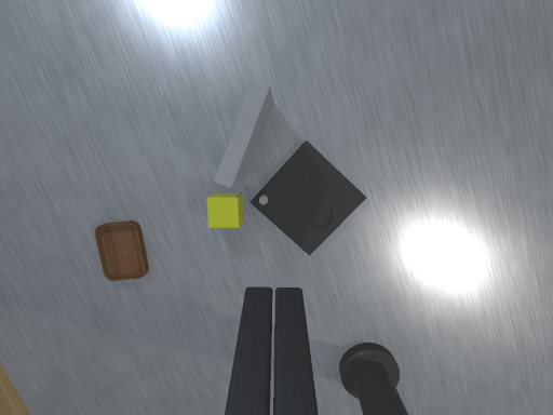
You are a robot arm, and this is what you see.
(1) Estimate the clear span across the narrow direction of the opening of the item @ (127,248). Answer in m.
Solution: 0.06
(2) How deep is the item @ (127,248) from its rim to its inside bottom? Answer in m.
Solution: 0.01
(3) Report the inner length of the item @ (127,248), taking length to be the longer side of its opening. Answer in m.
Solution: 0.08
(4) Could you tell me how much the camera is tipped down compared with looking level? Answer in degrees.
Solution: 79
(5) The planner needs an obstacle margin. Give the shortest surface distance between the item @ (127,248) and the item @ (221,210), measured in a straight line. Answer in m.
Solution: 0.11
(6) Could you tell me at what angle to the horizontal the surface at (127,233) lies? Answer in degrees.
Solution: 0
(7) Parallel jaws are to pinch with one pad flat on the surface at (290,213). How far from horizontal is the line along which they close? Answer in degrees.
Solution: 90
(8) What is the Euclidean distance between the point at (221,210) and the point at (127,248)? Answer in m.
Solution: 0.17
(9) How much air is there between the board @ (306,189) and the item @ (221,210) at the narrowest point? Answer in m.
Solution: 0.01
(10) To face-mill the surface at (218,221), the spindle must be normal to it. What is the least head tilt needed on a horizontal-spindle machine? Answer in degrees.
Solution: 90
